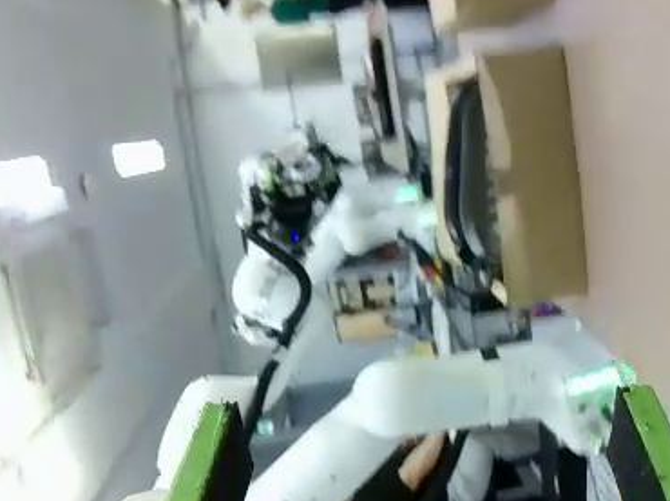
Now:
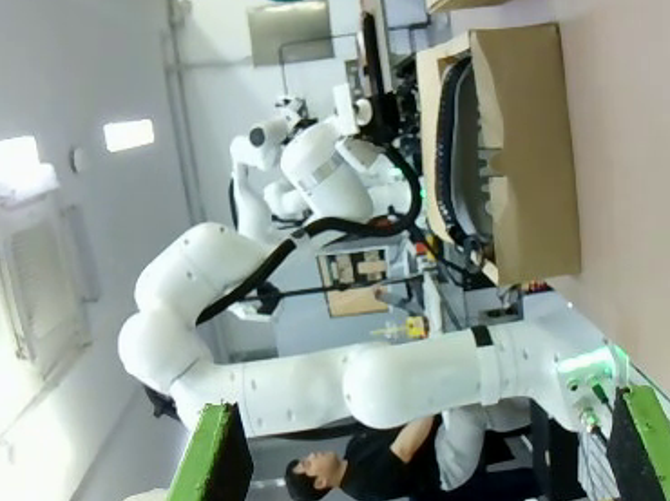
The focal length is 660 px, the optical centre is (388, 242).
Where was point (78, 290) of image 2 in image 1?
[89, 313]
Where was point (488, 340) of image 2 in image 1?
[495, 356]
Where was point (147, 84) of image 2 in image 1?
[156, 107]
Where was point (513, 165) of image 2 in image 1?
[520, 185]
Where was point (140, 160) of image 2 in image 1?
[150, 184]
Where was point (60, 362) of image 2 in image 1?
[70, 385]
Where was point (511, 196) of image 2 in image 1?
[518, 215]
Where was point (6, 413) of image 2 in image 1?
[14, 434]
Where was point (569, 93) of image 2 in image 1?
[574, 113]
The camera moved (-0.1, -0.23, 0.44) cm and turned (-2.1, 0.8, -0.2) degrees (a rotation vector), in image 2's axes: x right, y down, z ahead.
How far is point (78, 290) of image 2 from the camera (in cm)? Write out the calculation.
Match in image 1: (89, 313)
Lens distortion: too large to triangulate
Estimated depth: about 315.8 cm
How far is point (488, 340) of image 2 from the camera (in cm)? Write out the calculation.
Match in image 1: (495, 356)
Lens distortion: small
Without the rotation = (495, 356) rotated by (2.1, -0.8, 0.2) degrees = (485, 331)
Disparity in y = 331 - 340 = -9 px, too small to triangulate
Estimated depth: about 91.9 cm
